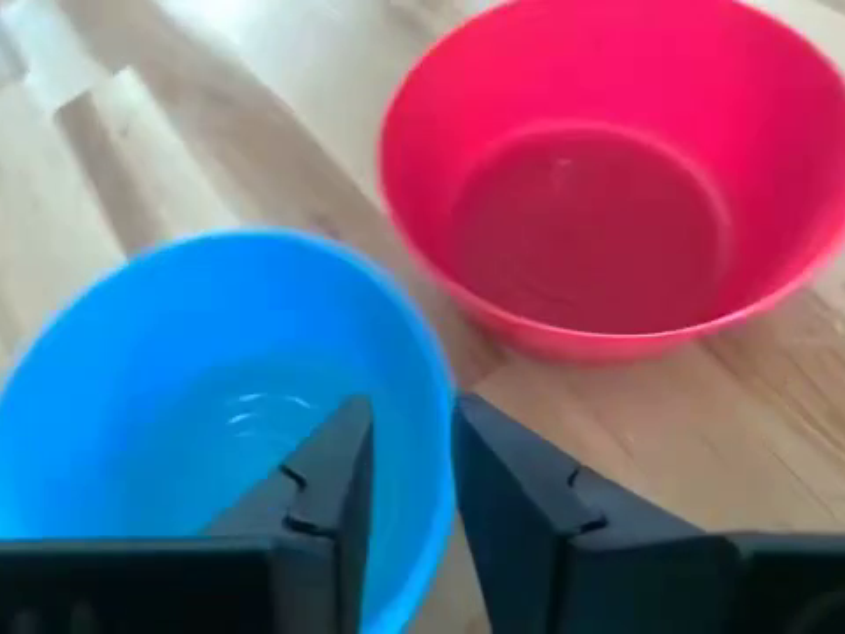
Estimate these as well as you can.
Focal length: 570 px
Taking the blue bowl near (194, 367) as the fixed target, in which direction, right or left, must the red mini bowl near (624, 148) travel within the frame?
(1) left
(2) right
(1)
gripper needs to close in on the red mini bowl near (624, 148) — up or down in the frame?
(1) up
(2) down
(1)
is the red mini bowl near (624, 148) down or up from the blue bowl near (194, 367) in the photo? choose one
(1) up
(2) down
(1)
